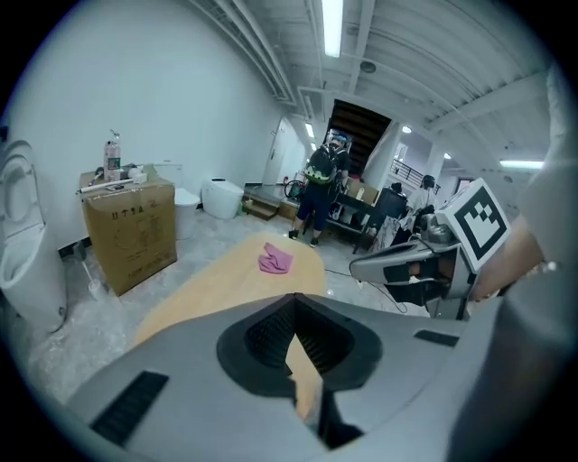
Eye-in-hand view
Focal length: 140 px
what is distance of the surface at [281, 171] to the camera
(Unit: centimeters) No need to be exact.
about 468 centimeters

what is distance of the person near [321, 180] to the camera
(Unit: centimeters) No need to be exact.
about 146 centimeters

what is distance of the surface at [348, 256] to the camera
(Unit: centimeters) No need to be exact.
about 200 centimeters

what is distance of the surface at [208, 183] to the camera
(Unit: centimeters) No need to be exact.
about 168 centimeters

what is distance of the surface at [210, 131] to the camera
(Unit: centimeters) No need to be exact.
about 144 centimeters

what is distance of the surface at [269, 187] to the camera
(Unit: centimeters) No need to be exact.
about 407 centimeters

